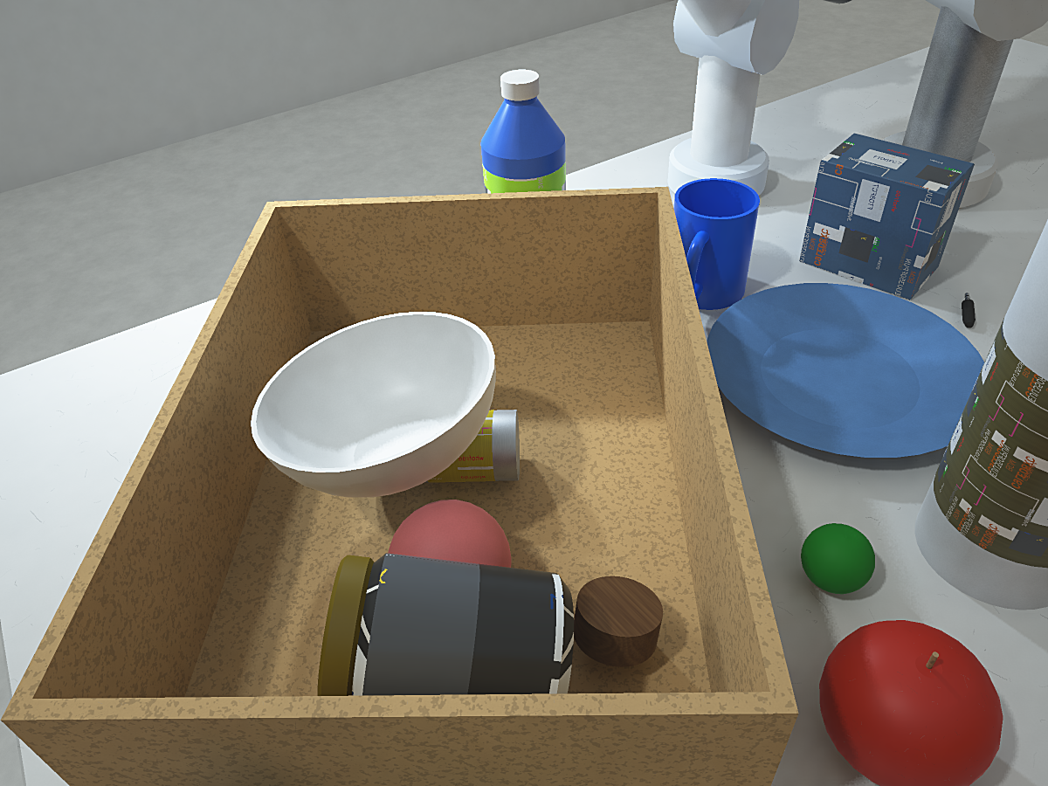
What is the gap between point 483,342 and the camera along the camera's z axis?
0.476 metres

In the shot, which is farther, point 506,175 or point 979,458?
point 506,175

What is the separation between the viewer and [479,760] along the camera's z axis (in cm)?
32.1

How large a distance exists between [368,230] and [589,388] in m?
0.205

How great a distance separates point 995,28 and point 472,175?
190.4 cm

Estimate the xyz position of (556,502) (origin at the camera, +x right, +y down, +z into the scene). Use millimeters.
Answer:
(21, 72, 521)

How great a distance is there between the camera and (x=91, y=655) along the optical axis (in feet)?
1.145

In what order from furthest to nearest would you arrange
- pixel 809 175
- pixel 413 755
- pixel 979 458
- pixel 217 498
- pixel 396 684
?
pixel 809 175
pixel 217 498
pixel 979 458
pixel 396 684
pixel 413 755

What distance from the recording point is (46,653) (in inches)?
12.76

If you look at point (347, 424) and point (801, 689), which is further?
point (347, 424)

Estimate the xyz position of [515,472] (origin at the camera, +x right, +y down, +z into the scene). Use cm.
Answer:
(-0.5, 5.1, 51.2)

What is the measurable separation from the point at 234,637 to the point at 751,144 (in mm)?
667

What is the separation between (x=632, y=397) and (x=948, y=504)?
0.221m

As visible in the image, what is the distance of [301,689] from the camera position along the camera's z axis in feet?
1.419

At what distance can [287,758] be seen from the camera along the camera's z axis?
12.71 inches

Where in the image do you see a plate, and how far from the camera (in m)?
(844, 368), 0.602 m

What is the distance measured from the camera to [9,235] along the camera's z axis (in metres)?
2.312

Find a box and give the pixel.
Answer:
(883, 213)

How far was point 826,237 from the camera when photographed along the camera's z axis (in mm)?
687
